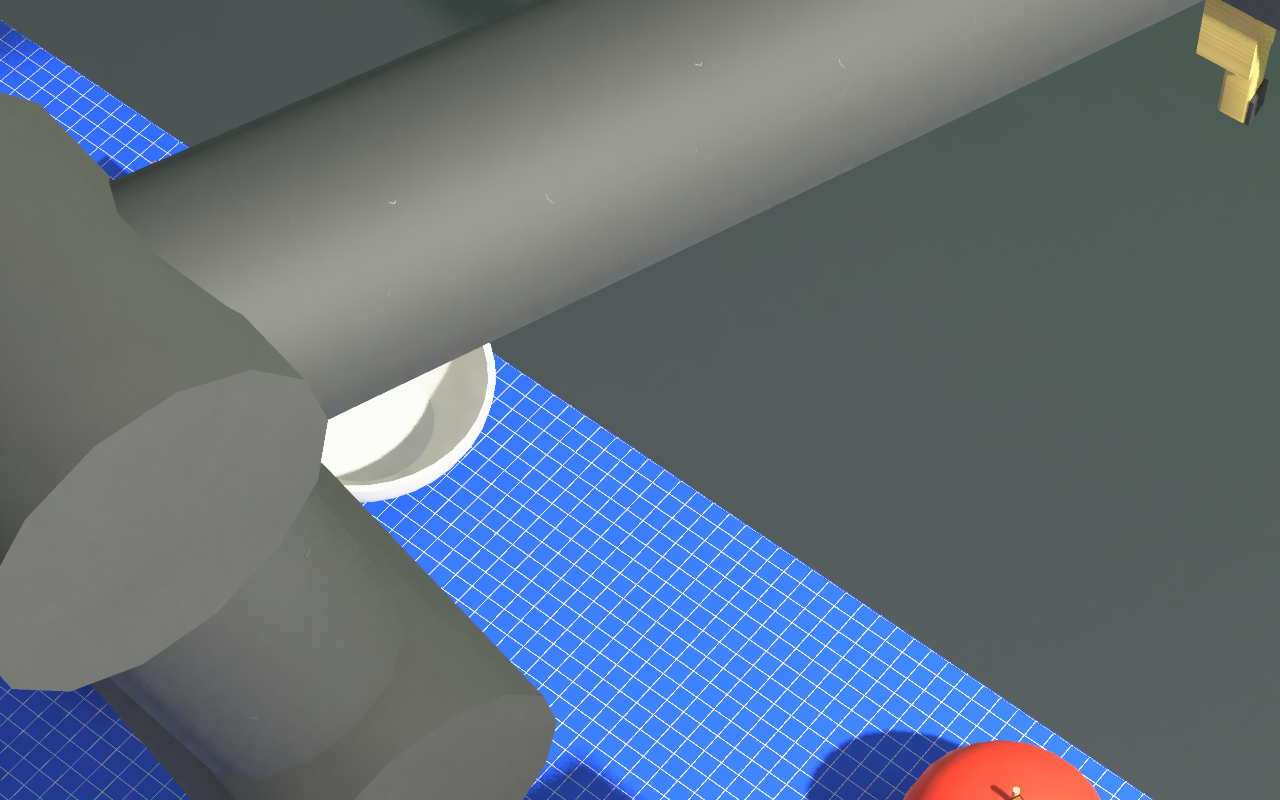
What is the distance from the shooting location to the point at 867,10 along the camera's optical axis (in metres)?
0.953

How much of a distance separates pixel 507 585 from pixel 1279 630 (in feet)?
2.733

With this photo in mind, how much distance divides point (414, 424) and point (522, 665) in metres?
0.117

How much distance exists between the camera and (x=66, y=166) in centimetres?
87.2

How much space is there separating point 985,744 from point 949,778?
0.074 ft

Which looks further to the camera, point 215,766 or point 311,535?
point 215,766

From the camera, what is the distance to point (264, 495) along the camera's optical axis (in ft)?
2.882

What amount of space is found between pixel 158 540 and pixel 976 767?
44.9 centimetres

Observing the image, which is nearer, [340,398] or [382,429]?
[340,398]

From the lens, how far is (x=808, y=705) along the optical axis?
131.8 centimetres

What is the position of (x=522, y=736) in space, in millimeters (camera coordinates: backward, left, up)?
(-1094, 37, -107)

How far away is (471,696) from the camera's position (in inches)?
41.64

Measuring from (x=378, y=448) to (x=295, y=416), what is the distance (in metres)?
0.513

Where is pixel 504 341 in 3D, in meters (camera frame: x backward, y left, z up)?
(-2.163, 0.085, 0.037)

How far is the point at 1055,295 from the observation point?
7.186 feet

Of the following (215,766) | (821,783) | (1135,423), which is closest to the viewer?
(215,766)

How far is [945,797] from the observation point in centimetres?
122.0

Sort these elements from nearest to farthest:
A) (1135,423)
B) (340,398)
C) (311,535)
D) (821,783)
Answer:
1. (340,398)
2. (311,535)
3. (821,783)
4. (1135,423)

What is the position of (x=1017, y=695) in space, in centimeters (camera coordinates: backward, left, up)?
(-202.7, -22.2, -17.4)

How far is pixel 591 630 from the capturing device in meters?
1.335

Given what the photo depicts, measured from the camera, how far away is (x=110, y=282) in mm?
840

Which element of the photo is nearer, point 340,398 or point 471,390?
point 340,398

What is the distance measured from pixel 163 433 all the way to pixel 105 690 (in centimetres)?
29.8
